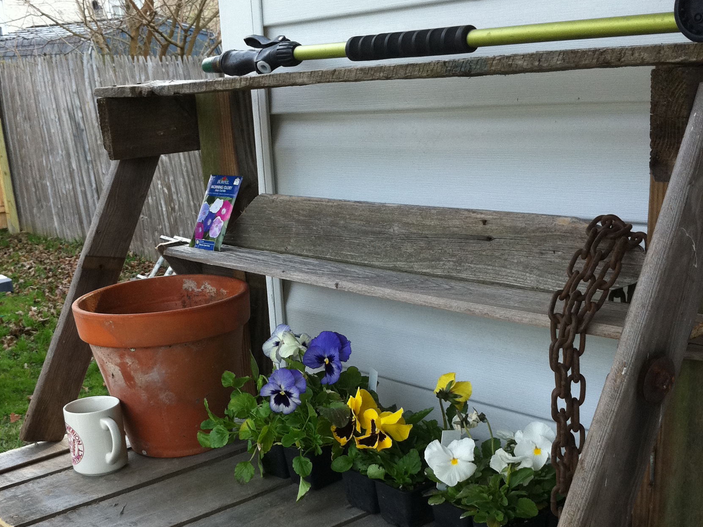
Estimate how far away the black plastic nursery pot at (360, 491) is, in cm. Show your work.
Edges: (342, 472), (378, 512)
Real size ≈ 7.7 cm
Size in the image = √((378 − 342)² + (512 − 472)²) = 54 px
Focal length ≈ 970 px
Distance = focal length × real size / size in the image = 970 × 7.7 / 54 = 138.3 cm
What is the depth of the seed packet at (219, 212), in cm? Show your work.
Edges: (226, 175), (204, 250)
Real size ≈ 14.0 cm
Size in the image = √((226 − 204)² + (250 − 175)²) = 78 px
Distance = focal length × real size / size in the image = 970 × 14.0 / 78 = 174.1 cm
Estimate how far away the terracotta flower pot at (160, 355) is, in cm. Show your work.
Edges: (164, 275), (164, 457)
Real size ≈ 29.7 cm
Size in the image = 457 − 275 = 182 px
Distance = focal length × real size / size in the image = 970 × 29.7 / 182 = 158.3 cm
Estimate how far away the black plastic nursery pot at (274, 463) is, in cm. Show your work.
Edges: (276, 444), (276, 477)
Real size ≈ 5.1 cm
Size in the image = 477 − 444 = 33 px
Distance = focal length × real size / size in the image = 970 × 5.1 / 33 = 149.9 cm
